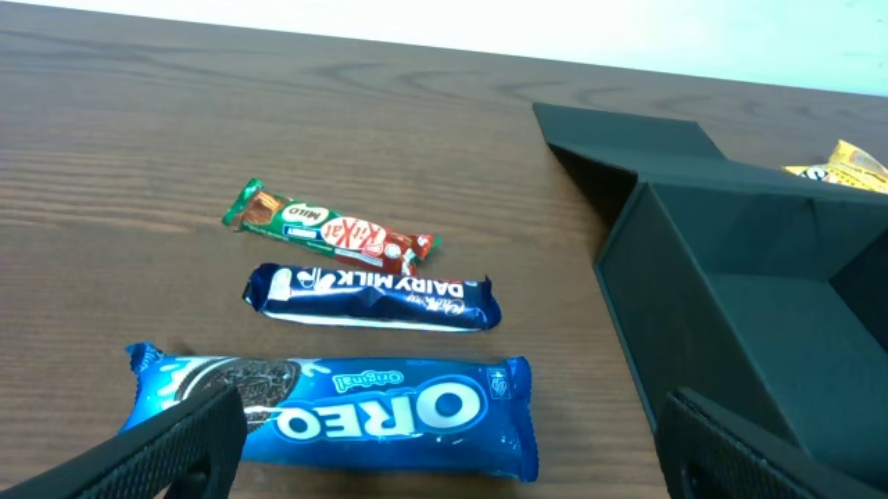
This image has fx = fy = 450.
[request] To reach the glossy blue Oreo biscuit packet at column 343, row 413, how far do I go left or right, up or down, forward or back in meters? Answer in a sentence.
[reply] Seen from the gripper's frame, the fingertips reach the glossy blue Oreo biscuit packet at column 343, row 413 by moving 0.043 meters left, 0.071 meters down and 0.067 meters forward.
[request] how far are the fingertips from the red-and-green candy bar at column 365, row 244 in meters? Answer in a sentence.
[reply] Measured from the fingertips, the red-and-green candy bar is 0.196 meters away.
